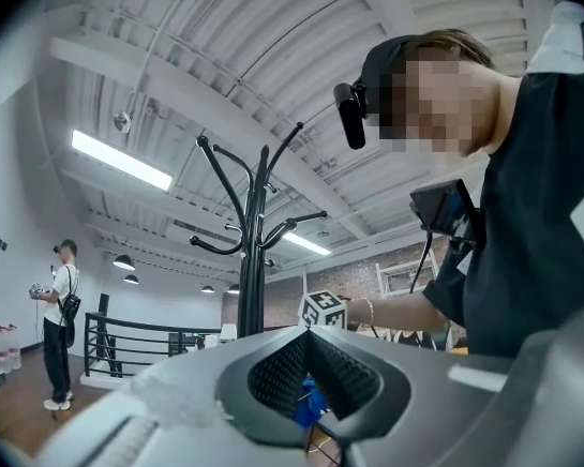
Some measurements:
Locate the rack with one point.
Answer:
(251, 244)
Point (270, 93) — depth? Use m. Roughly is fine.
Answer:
1.3
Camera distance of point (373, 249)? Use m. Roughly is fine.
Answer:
3.4
